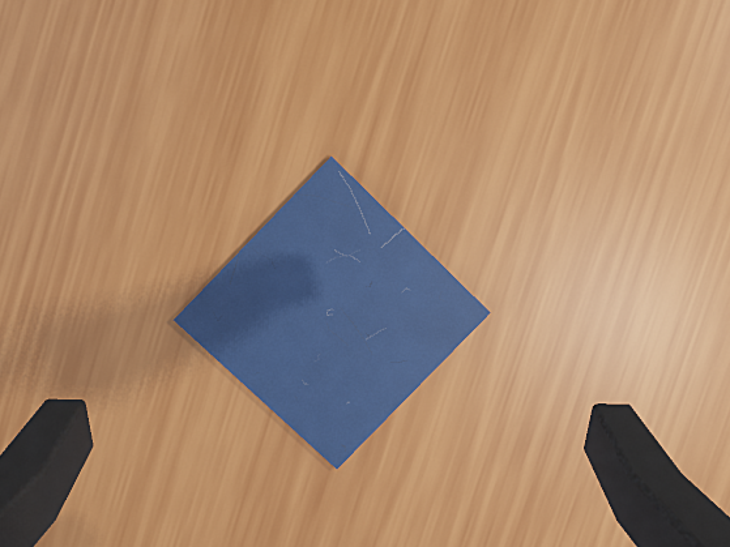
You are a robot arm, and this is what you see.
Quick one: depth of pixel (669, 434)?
Relative to the camera, pixel (669, 434) sits at a depth of 24 centimeters.
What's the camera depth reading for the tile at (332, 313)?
The range from the camera to the tile at (332, 313) is 23 centimeters.
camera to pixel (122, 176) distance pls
The depth of pixel (122, 176) is 22 centimeters.
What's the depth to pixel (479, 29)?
Pixel (479, 29) has a depth from the camera of 22 centimeters.
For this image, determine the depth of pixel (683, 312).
The z-distance from the camera to pixel (683, 312) is 24 centimeters.
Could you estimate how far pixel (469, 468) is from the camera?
The range from the camera to pixel (469, 468) is 24 centimeters.
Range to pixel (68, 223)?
Pixel (68, 223) lies at roughly 22 centimeters from the camera.
